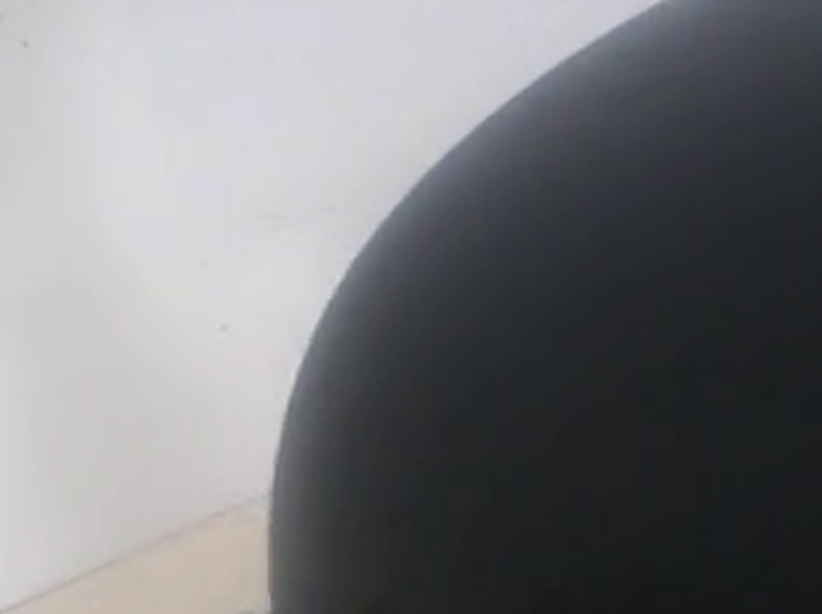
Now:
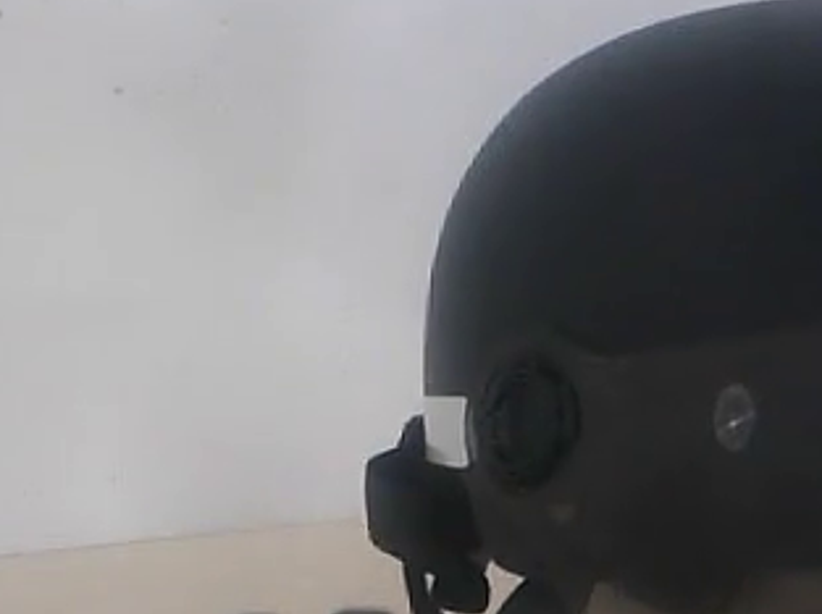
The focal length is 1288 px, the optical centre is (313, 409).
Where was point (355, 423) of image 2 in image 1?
[255, 389]
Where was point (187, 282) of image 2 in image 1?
out of view
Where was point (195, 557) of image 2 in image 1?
[101, 609]
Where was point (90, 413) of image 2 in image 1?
out of view
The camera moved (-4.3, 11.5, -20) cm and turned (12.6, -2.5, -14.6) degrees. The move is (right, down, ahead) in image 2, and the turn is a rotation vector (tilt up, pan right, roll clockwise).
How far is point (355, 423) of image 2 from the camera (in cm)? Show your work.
In image 1: (255, 389)
Lens distortion: small
Without the rotation = (255, 389) rotated by (-12.6, 2.5, 14.6) degrees = (281, 666)
Parallax in y = 666 - 423 = 243 px
Pixels from centre = 666 - 409 = 257 px
Depth = (focal length * move down - pixels from centre * move ahead) / parallax = (1288 * 11.5 - 257 * (-20)) / 243 = (14812 - (-5140)) / 243 = 19952 / 243 = 82.1 cm
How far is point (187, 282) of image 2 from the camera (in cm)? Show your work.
In image 1: out of view, so can't triangulate
Depth by eye: about 75.3 cm
